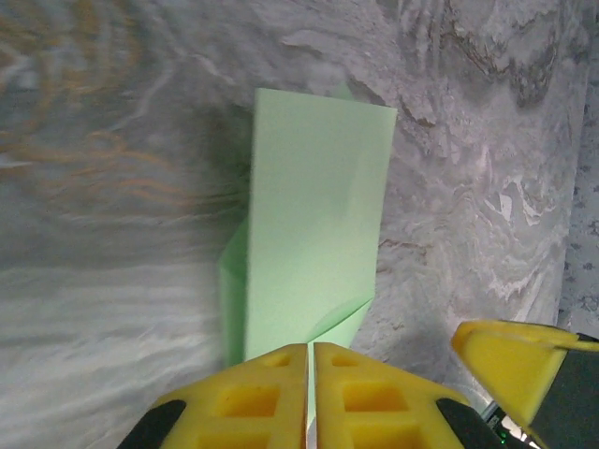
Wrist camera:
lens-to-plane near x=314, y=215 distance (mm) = 153
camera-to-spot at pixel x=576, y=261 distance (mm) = 549
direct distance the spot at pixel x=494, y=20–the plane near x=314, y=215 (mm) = 217
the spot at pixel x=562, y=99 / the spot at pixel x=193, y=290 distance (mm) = 434
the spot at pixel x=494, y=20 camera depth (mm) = 256
